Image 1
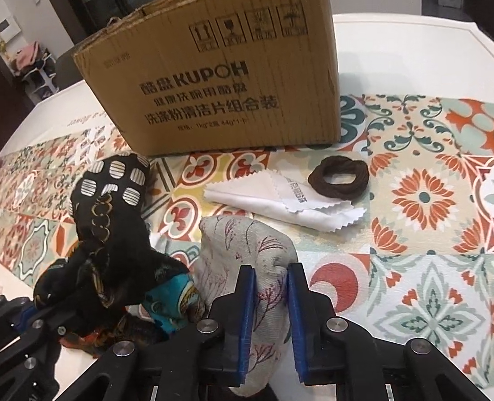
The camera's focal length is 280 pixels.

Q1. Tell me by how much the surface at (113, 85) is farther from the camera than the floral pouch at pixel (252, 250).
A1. Looks like 3.9 inches.

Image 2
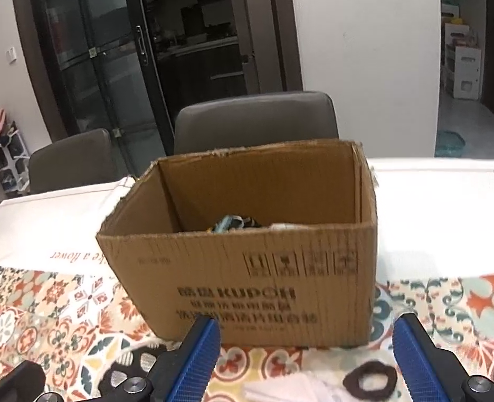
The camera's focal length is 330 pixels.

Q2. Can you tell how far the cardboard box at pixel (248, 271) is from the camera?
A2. 9.4 inches, roughly.

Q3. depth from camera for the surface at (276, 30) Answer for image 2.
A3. The depth is 50.4 inches.

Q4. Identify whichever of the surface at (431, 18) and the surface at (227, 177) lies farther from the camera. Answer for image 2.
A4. It would be the surface at (431, 18).

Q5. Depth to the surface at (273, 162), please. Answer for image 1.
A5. 10.0 inches from the camera.

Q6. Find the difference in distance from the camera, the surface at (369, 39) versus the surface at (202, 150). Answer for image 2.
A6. About 16.0 inches further away.

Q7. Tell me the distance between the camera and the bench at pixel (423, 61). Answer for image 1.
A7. 11.2 inches, roughly.

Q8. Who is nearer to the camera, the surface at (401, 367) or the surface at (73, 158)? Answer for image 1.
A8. The surface at (401, 367) is in front.

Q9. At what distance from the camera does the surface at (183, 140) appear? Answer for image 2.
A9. Roughly 29.0 inches.

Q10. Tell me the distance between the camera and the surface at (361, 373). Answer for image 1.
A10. The camera is 2.1 inches from the surface at (361, 373).

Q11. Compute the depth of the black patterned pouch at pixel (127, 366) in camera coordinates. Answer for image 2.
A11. Around 10.4 inches.

